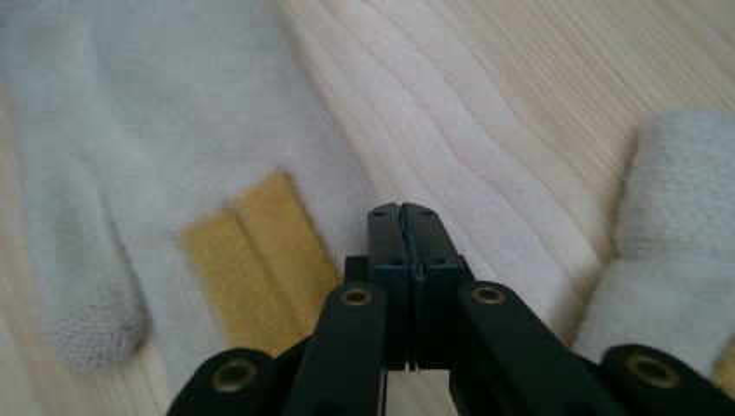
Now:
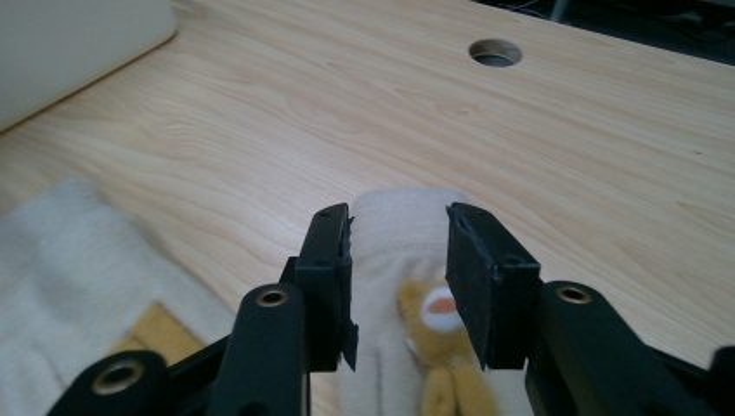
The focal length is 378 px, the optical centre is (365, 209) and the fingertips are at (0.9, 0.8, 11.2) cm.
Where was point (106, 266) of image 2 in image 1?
[215, 67]
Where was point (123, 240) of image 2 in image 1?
[251, 24]
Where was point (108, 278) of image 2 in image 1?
[214, 92]
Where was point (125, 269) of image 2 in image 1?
[246, 87]
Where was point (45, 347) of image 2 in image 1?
[98, 166]
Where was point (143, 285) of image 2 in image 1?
[268, 129]
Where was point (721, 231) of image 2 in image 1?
out of view
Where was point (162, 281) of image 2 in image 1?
[300, 135]
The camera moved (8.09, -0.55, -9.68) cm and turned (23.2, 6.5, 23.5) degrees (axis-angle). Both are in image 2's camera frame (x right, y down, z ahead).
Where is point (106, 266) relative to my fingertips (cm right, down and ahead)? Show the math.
Match in image 1: (215, 67)
Lens distortion: small
With the camera's turn undone = (215, 67) rotated by (-23.2, -6.5, -23.5) degrees = (155, 300)
Shift in x = 155 - 106 = 49 px
Pixels from centre = 155 - 365 = -210 px
Depth = (focal length × move right - pixels from centre × move ahead) / shift = (378 × 8.09 - (-210) × (-9.68)) / 49 = (3058.02 - 2032.8) / 49 = 1025.22 / 49 = 20.9 cm
Right of the camera ≈ -14.5 cm
Down from the camera ≈ 3.2 cm
From the fingertips = (right, down, depth) - fingertips = (-14.5, 3.2, 20.9) - (0.9, 0.8, 11.2) = (-15.4, 2.4, 9.7) cm
Between the fingers? no
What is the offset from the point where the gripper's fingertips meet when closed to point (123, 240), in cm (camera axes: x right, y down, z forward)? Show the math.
Match in image 1: (251, 24)
Lens distortion: small
With the camera's turn undone = (251, 24) rotated by (-23.2, -6.5, -23.5) degrees = (181, 247)
Shift in x = 181 - 123 = 58 px
Pixels from centre = 181 - 365 = -184 px
Depth = (focal length × move right - pixels from centre × move ahead) / shift = (378 × 8.09 - (-184) × (-9.68)) / 58 = (3058.02 - 1781.12) / 58 = 1276.9 / 58 = 22.0 cm
Right of the camera ≈ -14.2 cm
Down from the camera ≈ 1.8 cm
From the fingertips = (right, down, depth) - fingertips = (-14.2, 1.8, 22.0) - (0.9, 0.8, 11.2) = (-15.1, 1.0, 10.8) cm
Between the fingers? no
